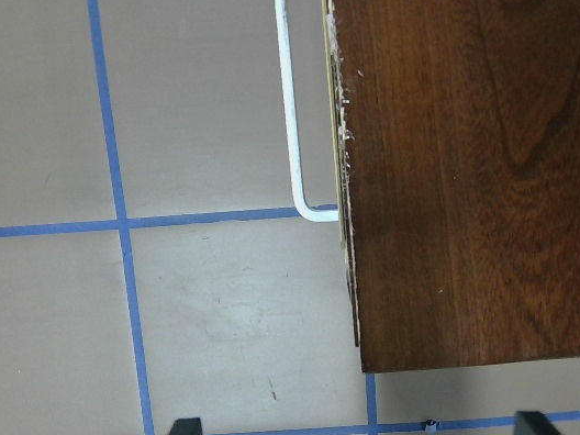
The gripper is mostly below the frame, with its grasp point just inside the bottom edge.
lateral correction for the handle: Left
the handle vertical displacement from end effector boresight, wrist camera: 5.6 cm up
